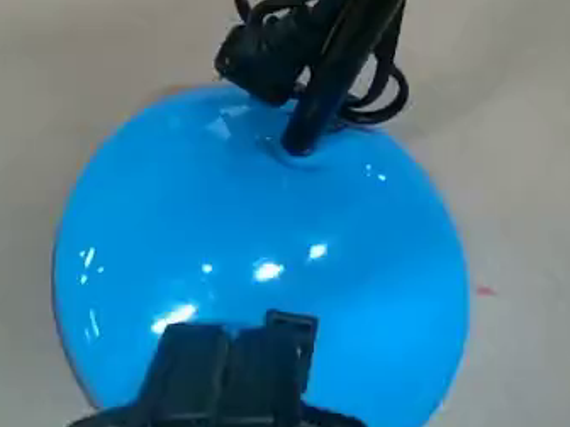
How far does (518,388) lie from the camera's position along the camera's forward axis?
0.233m

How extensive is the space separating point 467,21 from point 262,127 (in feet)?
0.436

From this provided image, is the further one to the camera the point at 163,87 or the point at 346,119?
the point at 163,87

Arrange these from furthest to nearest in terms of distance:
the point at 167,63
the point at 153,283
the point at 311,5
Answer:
1. the point at 167,63
2. the point at 153,283
3. the point at 311,5

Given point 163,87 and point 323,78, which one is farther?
point 163,87

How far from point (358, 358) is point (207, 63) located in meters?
0.126

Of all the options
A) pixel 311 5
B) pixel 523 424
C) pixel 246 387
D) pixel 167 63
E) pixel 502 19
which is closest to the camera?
pixel 246 387

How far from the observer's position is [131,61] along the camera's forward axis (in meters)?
0.247

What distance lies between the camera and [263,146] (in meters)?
0.229

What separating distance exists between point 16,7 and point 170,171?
0.313 feet

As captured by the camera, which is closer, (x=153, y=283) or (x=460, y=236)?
(x=153, y=283)

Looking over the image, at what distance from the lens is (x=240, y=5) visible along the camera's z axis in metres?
0.208

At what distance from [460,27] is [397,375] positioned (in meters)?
0.170

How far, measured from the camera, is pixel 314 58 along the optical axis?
0.188m

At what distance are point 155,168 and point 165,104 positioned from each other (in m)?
0.026

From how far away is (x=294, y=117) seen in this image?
206mm

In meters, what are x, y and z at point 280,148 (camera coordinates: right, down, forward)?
(-0.002, -0.023, 0.229)

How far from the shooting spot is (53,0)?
0.821ft

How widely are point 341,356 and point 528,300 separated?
8.4 centimetres

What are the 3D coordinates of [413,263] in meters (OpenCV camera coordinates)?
(0.044, 0.017, 0.230)

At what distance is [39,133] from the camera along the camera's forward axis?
0.226 metres

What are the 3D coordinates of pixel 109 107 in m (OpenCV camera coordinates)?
(-0.064, -0.039, 0.237)

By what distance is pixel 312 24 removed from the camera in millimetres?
176
